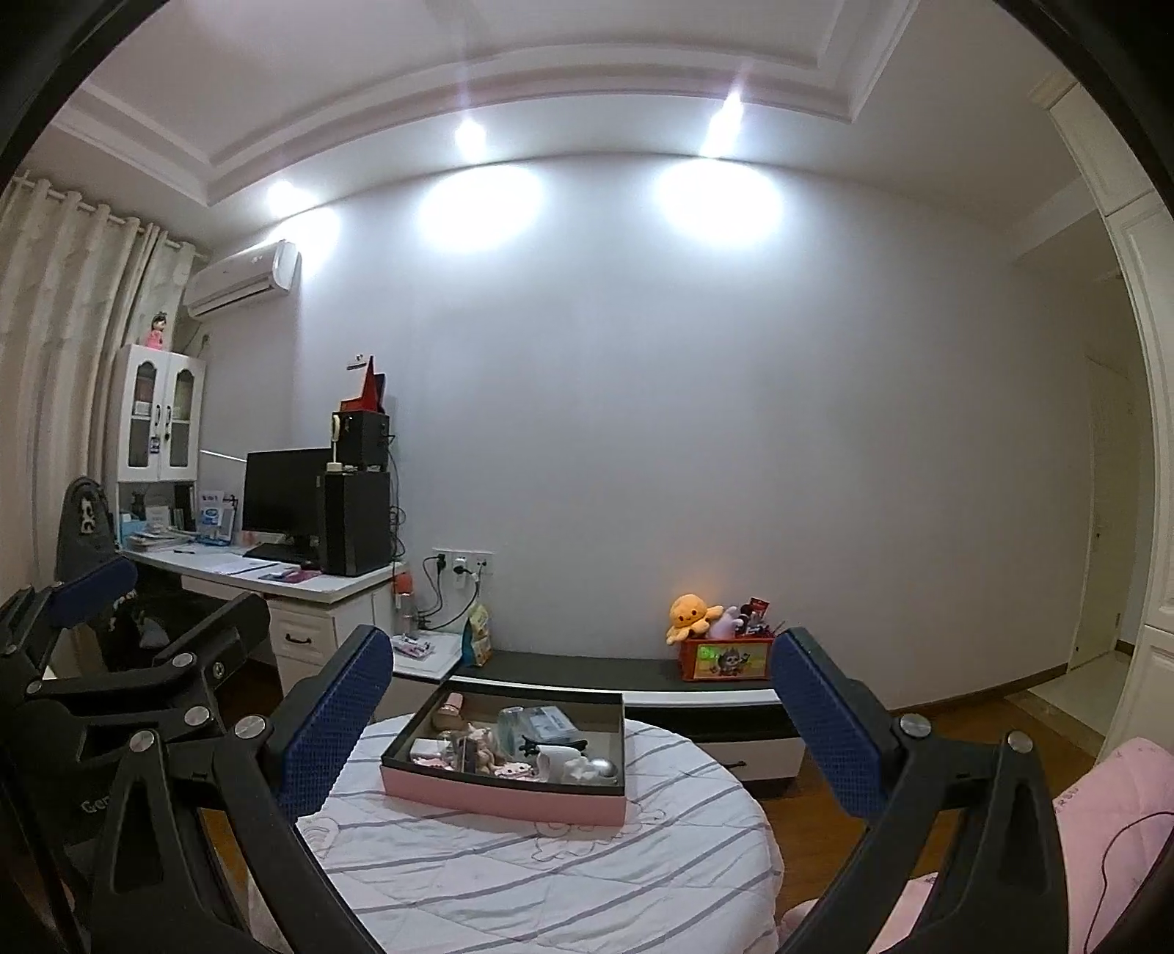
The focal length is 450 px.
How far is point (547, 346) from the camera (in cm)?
164.4
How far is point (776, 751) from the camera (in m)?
1.217
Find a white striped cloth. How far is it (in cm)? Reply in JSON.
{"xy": [690, 875], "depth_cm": 30.8}
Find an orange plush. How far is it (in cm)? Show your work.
Location: (690, 617)
Edge pixels: (683, 640), (701, 600)
Apparent size = √((701 - 683)² + (640 - 600)²) = 44 px
Physical size ≈ 14.8 cm
Distance = focal length × physical size / apparent size = 450 × 14.8 / 44 = 151.4 cm
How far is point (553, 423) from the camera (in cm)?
164.7
